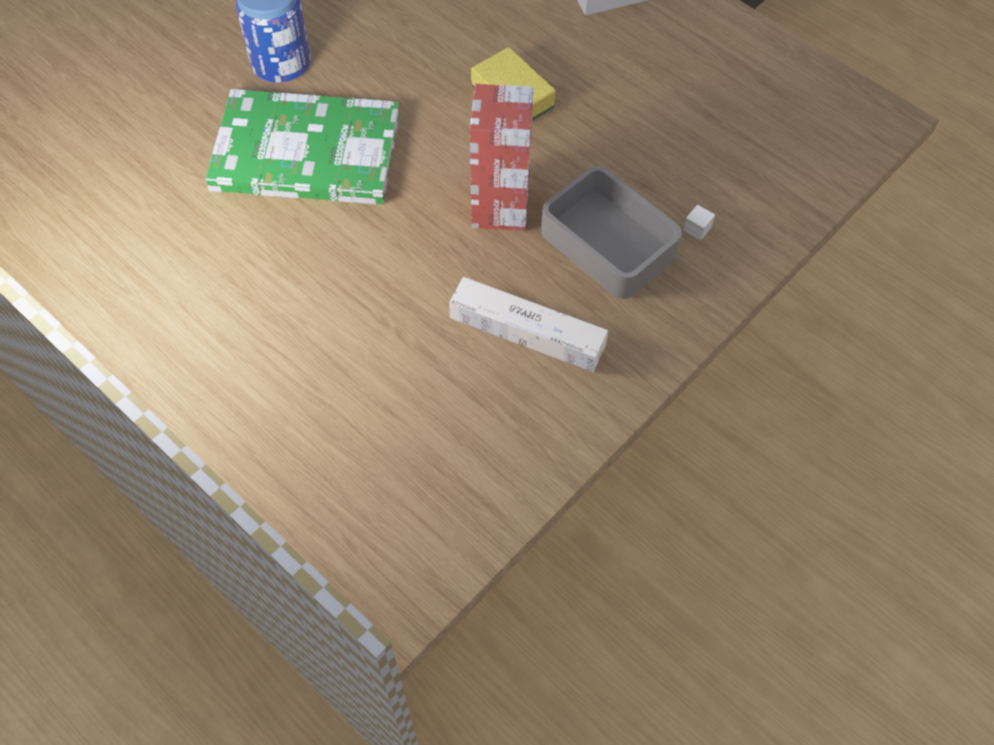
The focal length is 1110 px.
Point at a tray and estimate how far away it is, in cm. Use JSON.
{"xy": [611, 232], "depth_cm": 150.1}
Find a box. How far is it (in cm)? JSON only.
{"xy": [500, 155], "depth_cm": 137.4}
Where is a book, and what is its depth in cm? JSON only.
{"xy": [304, 146], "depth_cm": 154.3}
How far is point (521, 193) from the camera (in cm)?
143.5
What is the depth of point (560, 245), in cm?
147.8
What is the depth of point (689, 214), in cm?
148.6
